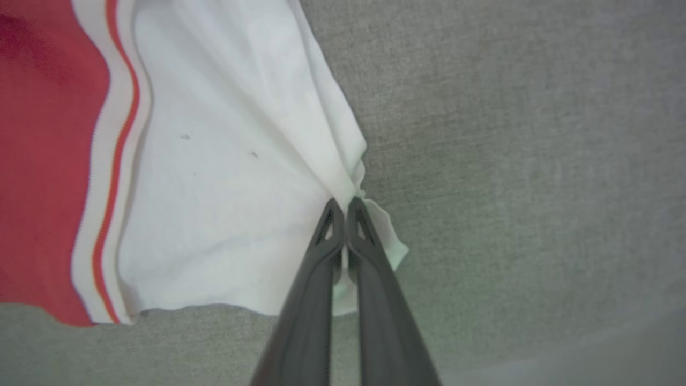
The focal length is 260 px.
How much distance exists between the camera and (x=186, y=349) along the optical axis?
0.450 ft

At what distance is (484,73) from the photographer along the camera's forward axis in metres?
0.10

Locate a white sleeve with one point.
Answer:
[225, 177]

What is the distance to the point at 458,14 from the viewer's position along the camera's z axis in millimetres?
97
